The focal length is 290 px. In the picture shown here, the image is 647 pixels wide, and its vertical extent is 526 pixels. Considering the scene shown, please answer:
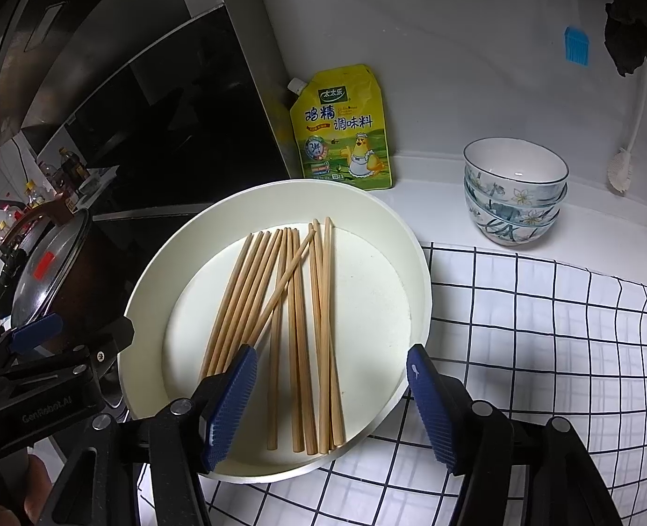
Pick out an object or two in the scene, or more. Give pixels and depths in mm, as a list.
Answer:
- white pan (391,227): 247 mm

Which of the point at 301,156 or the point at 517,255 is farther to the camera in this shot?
the point at 301,156

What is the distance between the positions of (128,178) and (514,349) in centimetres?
68.3

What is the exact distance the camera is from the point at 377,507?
160 millimetres

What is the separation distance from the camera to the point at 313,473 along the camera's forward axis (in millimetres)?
190

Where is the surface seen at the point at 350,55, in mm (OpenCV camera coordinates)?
(31, -257, 286)

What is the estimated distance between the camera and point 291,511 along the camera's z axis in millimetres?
170

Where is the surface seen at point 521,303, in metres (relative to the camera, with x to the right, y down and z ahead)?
(0.196, 0.036, 0.234)

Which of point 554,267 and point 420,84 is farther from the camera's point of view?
point 420,84

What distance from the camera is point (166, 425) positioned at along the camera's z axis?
0.202ft

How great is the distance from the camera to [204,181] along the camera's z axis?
41.7 centimetres

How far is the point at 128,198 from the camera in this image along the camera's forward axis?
1.736ft

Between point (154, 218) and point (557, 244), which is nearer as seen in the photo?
point (557, 244)

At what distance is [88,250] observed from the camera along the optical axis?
245mm

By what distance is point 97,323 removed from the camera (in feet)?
0.83

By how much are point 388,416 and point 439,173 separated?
318 millimetres

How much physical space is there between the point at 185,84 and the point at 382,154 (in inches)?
10.86

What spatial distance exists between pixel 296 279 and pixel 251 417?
139 mm
